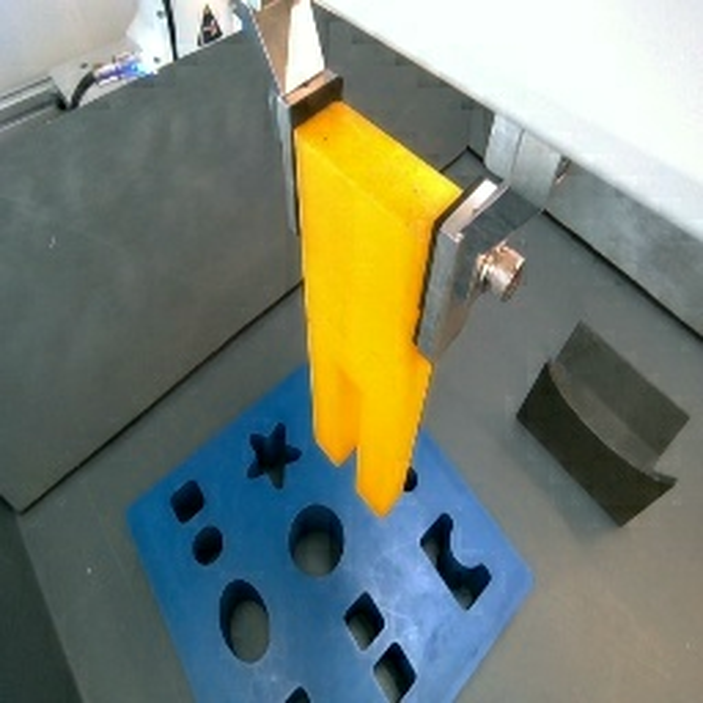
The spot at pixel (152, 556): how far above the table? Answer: 50 mm.
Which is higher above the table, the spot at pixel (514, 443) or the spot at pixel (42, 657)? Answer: The spot at pixel (42, 657).
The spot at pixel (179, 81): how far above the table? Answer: 155 mm.
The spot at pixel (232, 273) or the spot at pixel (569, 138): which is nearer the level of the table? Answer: The spot at pixel (232, 273).
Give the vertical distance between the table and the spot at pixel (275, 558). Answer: 49 mm.
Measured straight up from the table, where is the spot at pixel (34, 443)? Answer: 31 mm.
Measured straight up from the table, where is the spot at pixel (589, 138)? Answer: 341 mm.
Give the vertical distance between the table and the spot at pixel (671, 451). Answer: 0 mm.
